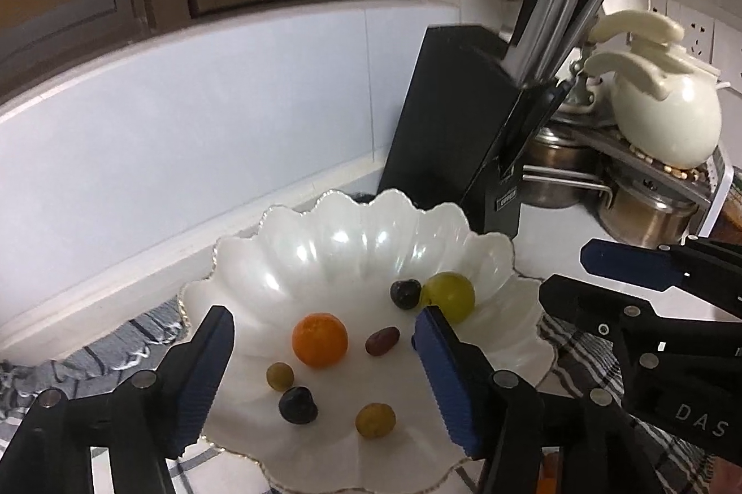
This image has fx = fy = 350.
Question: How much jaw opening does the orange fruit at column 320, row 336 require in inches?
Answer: 1.7

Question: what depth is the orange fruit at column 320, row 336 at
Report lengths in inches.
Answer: 10.0

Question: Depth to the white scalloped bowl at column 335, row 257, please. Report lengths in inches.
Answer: 13.7

